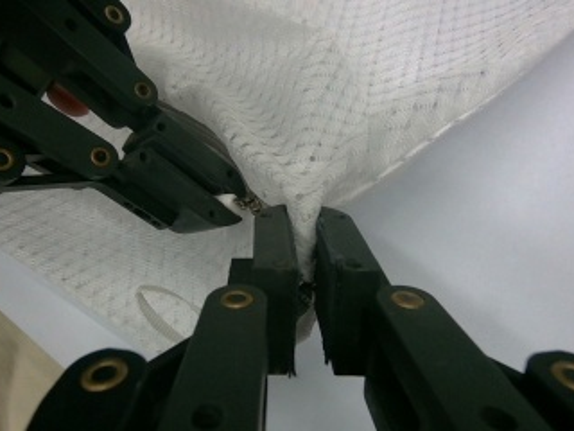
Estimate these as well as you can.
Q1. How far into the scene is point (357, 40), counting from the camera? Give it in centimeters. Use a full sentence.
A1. Point (357, 40) appears at a camera distance of 17.7 centimeters.

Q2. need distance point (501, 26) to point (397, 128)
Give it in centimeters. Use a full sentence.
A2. Measured point to point, point (501, 26) and point (397, 128) are 9.1 centimeters apart.

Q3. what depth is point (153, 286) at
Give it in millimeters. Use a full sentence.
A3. The distance from the camera to point (153, 286) is 139 millimeters.

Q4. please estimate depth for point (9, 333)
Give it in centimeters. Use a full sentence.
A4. Relative to the camera, point (9, 333) sits at a depth of 22.1 centimeters.

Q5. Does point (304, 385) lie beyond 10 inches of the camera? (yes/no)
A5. No.

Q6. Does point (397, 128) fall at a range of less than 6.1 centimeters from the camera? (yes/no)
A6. No.

